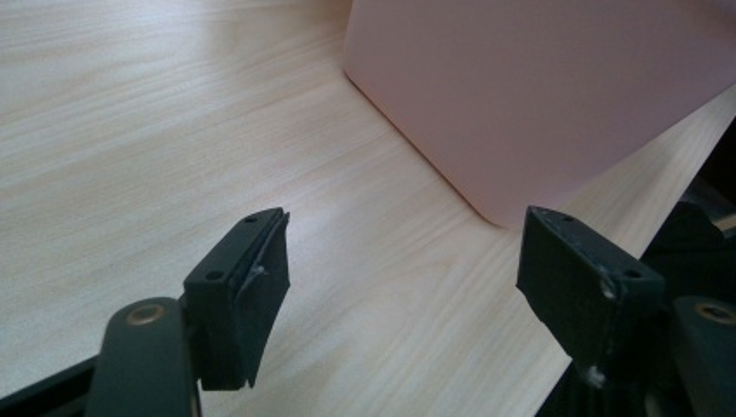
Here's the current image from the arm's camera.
Q1. I'd like the distance from the camera to the box seen at column 540, row 96. Measure in inches. Number only.
A1. 6.0

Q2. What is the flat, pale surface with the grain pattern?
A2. A light wood-grain tabletop

Q3. How far is the box seen at column 540, row 96 located from the spot at pixel column 624, row 191 in inches? Number only.
A3. 5.7

Q4. Of the two, the spot at pixel column 403, row 145 and the spot at pixel column 415, row 261, which is closest to the camera?
A4. spot at pixel column 415, row 261

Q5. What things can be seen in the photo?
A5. A pink box-like object, a light wood-grain tabletop, two black gripper jaws and a dark area past the table's edge.

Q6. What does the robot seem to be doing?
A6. The open gripper seems to be near an object on a surface, perhaps about to handle it.

Q7. does the spot at pixel column 440, row 181 sit further than 15 inches away from the lens
A7. nope

